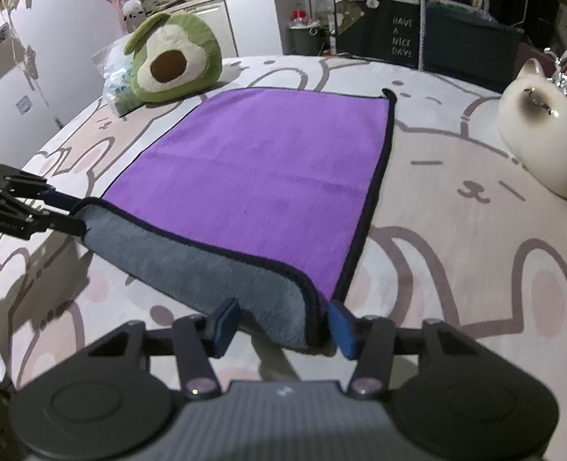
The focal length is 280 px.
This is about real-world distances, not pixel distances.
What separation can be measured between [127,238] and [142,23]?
0.45m

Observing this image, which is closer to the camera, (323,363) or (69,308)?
(323,363)

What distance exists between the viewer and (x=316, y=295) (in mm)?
164

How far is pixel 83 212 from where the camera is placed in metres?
0.25

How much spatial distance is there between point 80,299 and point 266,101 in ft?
1.10

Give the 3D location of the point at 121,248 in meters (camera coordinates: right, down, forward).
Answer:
(-0.146, 0.015, 0.222)

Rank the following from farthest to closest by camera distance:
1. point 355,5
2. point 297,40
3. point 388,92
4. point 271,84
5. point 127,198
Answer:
point 297,40 > point 355,5 > point 271,84 > point 388,92 > point 127,198

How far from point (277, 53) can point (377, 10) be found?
0.86 meters

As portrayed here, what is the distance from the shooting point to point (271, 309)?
168mm

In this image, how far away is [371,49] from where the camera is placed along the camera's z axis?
5.421 ft

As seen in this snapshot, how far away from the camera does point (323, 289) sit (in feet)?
0.60

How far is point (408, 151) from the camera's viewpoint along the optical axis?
26.8cm

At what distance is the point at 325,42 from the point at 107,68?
198.2 centimetres

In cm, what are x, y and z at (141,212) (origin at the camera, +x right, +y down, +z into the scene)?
(-14.4, -1.9, 25.8)

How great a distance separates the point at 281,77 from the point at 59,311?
469 mm

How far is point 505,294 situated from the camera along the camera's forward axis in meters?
0.16

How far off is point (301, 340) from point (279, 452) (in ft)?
0.39

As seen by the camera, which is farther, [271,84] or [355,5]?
[355,5]

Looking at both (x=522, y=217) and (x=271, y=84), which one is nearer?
(x=522, y=217)

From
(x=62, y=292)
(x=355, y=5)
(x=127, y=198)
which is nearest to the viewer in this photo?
(x=62, y=292)

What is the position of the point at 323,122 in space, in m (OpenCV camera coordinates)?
(0.047, -0.128, 0.312)

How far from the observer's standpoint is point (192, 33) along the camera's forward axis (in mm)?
388

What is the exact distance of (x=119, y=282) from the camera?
21.5 cm
